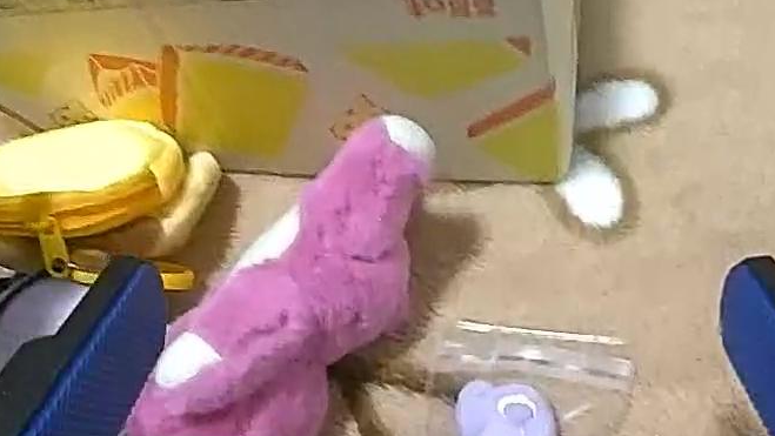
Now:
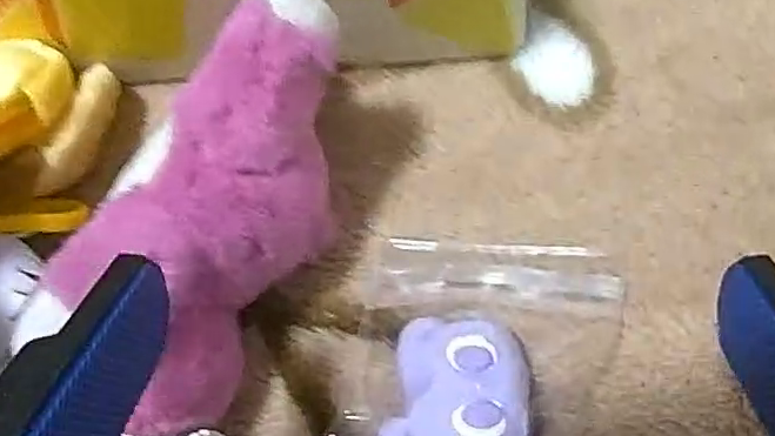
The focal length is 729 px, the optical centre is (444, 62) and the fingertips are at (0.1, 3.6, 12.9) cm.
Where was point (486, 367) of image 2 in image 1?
[528, 419]
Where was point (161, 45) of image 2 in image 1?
[264, 143]
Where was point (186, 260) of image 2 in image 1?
[306, 321]
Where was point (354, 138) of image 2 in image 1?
[425, 237]
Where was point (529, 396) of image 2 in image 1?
out of view
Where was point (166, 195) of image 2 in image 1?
[295, 270]
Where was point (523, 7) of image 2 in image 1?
[570, 144]
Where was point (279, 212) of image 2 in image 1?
[376, 291]
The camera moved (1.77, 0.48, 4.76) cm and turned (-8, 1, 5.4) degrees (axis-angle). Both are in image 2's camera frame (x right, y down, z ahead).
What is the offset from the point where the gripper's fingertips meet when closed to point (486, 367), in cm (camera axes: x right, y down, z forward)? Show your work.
In image 1: (528, 419)
Lens distortion: too large to triangulate
Depth by eye ≈ 13.5 cm
Right of the camera ≈ 0.8 cm
Down from the camera ≈ 6.0 cm
Offset = (right, down, depth) − fingertips = (0.8, 6.0, 13.5) − (0.1, 3.6, 12.9) = (0.7, 2.4, 0.6) cm
Between the fingers? no
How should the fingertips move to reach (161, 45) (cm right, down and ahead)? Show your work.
In image 1: (264, 143)
Lens distortion: too large to triangulate
Depth by eye ≈ 20.5 cm
Right of the camera ≈ -8.4 cm
Down from the camera ≈ -0.5 cm
Offset = (right, down, depth) − fingertips = (-8.4, -0.5, 20.5) − (0.1, 3.6, 12.9) = (-8.5, -4.1, 7.6) cm
Between the fingers? no
